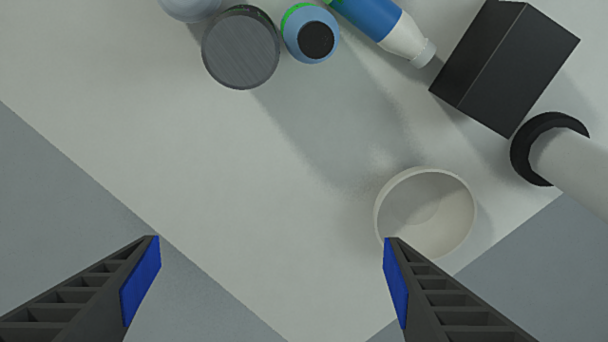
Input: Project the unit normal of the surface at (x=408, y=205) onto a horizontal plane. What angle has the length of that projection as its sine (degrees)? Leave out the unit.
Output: 0
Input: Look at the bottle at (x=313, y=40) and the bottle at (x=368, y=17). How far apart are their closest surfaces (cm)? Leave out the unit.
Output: 0.7
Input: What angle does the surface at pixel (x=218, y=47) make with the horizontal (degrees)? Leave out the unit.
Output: 0
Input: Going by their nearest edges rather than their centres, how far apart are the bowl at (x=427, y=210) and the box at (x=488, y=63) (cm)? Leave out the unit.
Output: 6.2
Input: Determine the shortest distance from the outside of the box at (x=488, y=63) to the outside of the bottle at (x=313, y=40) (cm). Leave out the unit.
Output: 13.3
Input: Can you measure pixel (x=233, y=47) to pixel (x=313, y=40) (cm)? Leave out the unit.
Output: 6.7
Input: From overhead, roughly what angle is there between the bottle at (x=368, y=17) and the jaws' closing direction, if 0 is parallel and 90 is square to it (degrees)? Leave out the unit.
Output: 36
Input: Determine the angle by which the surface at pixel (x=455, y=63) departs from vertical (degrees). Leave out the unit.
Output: 0
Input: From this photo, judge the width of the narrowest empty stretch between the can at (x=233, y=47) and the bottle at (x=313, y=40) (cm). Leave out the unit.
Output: 0.5
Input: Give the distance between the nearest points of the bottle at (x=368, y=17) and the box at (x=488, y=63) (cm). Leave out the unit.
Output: 2.8
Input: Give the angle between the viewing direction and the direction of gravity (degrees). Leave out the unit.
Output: 22
